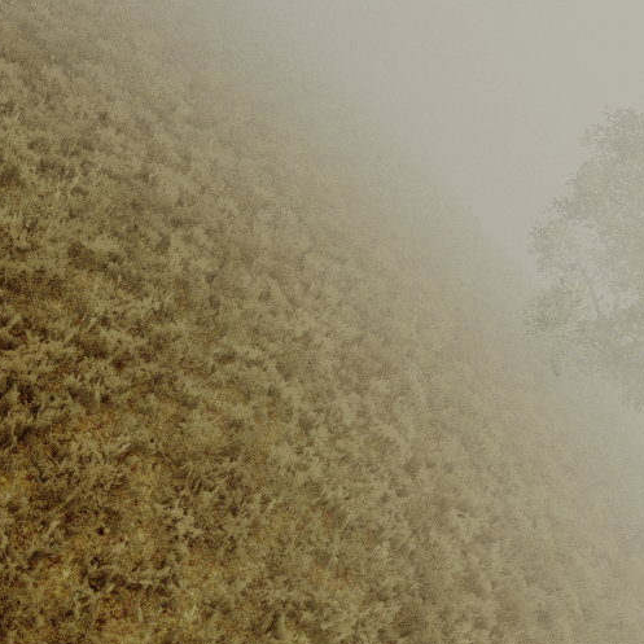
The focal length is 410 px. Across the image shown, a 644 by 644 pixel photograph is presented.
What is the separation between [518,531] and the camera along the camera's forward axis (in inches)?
317

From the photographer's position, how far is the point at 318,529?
17.2 ft

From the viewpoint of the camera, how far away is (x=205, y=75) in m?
13.9

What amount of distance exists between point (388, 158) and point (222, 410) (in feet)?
86.4

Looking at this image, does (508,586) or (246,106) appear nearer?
(508,586)

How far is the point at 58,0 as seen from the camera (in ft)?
36.7

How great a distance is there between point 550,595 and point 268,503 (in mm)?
5833

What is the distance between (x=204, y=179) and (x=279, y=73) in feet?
59.9

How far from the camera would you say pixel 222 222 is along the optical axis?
29.3 feet

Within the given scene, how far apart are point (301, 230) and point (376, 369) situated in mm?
4976

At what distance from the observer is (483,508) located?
7338 millimetres

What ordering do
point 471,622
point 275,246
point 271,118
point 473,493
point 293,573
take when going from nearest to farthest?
point 293,573 < point 471,622 < point 473,493 < point 275,246 < point 271,118

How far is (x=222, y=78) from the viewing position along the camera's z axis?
50.8 feet

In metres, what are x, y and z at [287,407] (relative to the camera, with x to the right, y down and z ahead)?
(-0.53, 1.29, 6.14)

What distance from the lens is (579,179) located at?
52.8ft

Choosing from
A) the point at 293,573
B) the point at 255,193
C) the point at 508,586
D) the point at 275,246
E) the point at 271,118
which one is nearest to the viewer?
the point at 293,573

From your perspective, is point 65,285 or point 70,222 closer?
point 65,285

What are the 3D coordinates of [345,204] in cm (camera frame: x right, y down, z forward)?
(82, -419, 1504)

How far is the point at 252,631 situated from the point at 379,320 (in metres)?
7.65

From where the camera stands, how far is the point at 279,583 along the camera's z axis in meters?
4.18

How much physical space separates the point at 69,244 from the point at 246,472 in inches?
155

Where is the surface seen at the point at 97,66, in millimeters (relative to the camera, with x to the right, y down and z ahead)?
(-5004, -5671, 9460)

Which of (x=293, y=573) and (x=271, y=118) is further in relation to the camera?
(x=271, y=118)
